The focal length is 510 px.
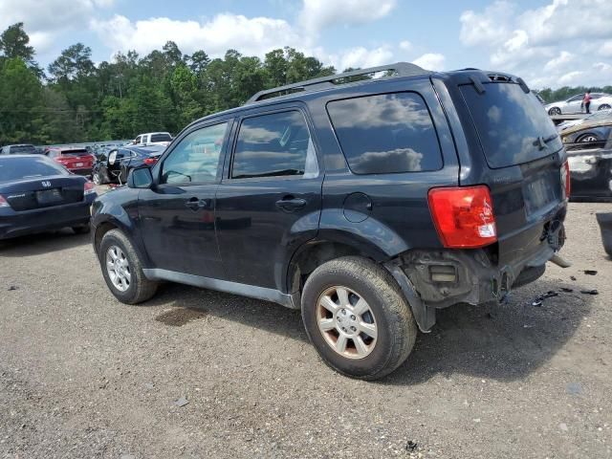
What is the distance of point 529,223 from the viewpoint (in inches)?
129

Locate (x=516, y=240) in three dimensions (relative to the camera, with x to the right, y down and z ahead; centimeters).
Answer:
(131, 7, 315)

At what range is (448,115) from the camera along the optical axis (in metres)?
2.96

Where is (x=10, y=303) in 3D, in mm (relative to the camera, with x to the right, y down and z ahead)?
(-3351, 839, 5734)

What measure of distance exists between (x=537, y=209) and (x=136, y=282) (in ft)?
12.4

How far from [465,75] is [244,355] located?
2.60 meters

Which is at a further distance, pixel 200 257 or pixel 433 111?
pixel 200 257

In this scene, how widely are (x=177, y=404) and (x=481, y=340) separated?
7.53 feet

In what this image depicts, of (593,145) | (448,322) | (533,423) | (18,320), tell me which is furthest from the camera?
(593,145)

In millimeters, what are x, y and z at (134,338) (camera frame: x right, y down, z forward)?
(-1516, 967, 4473)

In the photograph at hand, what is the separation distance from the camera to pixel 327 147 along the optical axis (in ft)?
11.3

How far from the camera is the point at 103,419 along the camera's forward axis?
324 centimetres

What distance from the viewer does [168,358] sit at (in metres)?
4.05

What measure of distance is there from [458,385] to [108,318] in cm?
340

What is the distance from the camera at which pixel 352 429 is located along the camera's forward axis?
2949mm

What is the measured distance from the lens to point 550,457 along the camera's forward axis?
259cm

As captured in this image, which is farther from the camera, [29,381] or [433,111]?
[29,381]

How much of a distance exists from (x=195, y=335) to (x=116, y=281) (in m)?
1.48

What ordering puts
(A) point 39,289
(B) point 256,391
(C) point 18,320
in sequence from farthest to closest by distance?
(A) point 39,289 > (C) point 18,320 > (B) point 256,391

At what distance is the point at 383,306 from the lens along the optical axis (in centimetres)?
318

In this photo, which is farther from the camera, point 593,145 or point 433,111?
point 593,145

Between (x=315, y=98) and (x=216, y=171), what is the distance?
1.12 metres

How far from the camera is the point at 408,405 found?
3.15 meters
